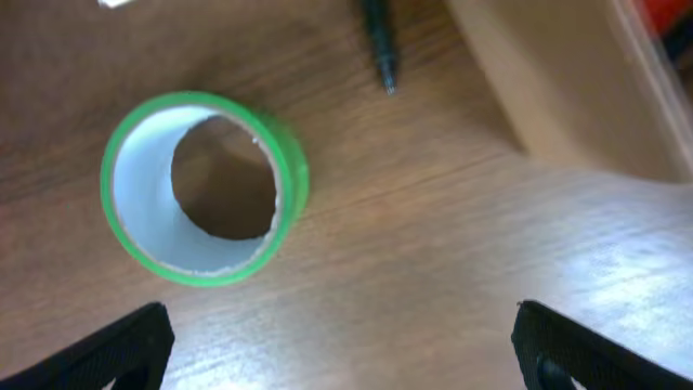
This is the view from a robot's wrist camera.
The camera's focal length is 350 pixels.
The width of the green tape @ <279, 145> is 9.0 centimeters.
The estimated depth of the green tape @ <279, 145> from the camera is 16.1 centimeters.
